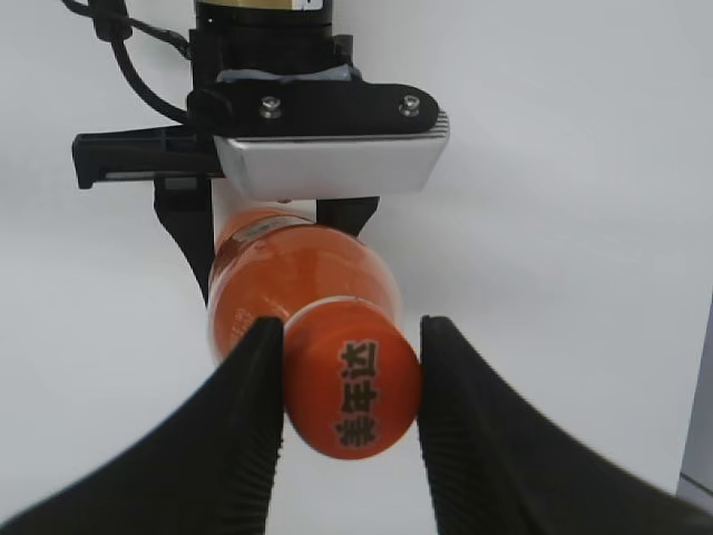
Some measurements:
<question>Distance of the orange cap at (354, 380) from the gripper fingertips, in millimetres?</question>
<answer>14 millimetres away.</answer>
